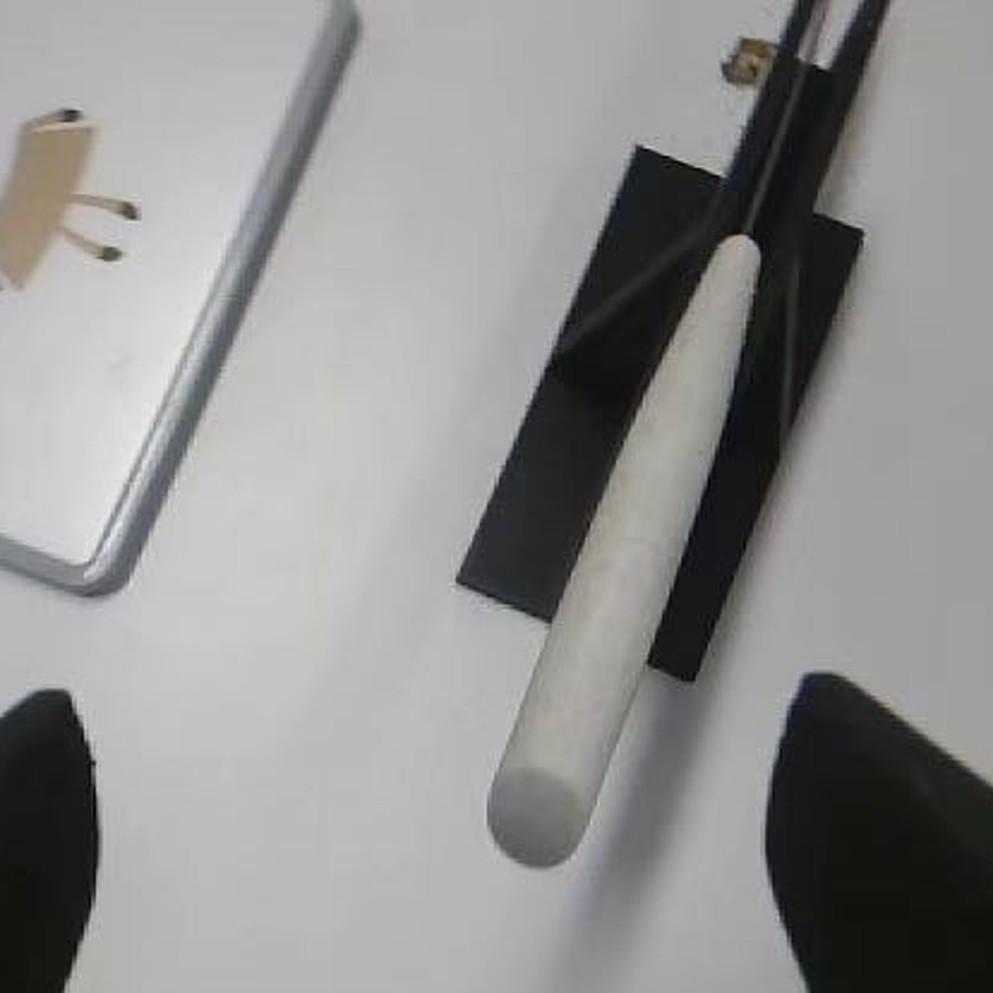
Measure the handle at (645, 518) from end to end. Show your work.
Physical size ≈ 13.5 cm
Opposite edges: (520, 859), (748, 238)
Apparent size = √((748 - 520)² + (859 - 238)²) = 662 px
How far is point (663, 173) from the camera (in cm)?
38.6
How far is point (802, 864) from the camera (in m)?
0.107
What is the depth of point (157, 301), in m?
0.379
